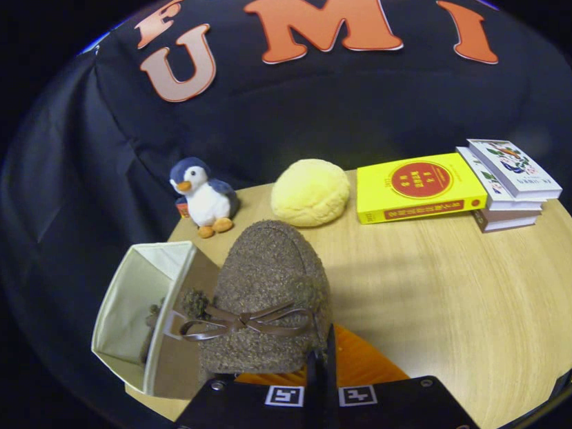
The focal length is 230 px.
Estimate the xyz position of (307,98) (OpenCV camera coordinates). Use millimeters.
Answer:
(43, -360, 538)

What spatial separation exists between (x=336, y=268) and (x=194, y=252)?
0.778ft

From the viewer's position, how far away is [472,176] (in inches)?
13.40

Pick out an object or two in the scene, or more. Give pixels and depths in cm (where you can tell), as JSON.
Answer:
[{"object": "storage box", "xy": [140, 314], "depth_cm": 33.3}, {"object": "pale wood-grain desk", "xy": [461, 287], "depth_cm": 25.4}, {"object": "ribbon bow", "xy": [245, 321]}, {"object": "glossy yellow book", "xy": [416, 185], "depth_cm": 39.3}]

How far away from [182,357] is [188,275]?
0.127 meters

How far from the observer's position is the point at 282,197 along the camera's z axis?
432 millimetres

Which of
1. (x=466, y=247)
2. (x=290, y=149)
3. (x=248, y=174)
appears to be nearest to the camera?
(x=466, y=247)

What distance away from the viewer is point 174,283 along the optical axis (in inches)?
9.57

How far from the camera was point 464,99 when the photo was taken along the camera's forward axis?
0.380 meters

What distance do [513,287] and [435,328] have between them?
0.166 meters

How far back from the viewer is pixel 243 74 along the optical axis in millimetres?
517

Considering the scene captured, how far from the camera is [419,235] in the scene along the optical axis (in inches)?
14.09

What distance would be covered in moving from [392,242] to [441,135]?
16.14 inches

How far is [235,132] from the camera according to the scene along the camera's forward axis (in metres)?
0.688

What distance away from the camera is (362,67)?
1.392ft

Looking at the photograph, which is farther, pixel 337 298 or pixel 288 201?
pixel 288 201

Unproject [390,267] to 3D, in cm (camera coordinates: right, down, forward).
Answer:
(17.3, 10.0, 33.7)

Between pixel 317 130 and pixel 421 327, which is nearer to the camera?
pixel 421 327
